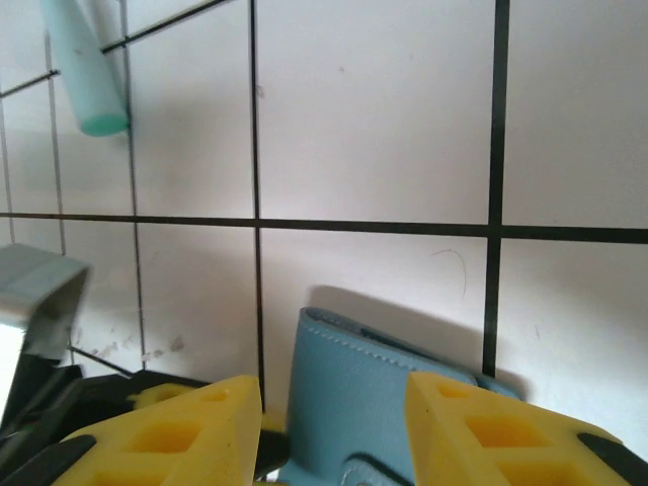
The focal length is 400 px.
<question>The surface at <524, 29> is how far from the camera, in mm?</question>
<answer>111 millimeters from the camera.</answer>
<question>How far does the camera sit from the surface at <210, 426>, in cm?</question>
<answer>Looks like 6.6 centimeters.</answer>
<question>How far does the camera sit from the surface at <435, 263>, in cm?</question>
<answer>It's roughly 13.3 centimeters from the lens.</answer>
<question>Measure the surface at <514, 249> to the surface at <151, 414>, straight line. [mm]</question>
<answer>Straight line: 104 millimeters.</answer>
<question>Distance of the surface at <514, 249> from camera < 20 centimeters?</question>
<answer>yes</answer>
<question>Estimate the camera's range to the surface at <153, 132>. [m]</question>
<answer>Depth: 0.216 meters.</answer>
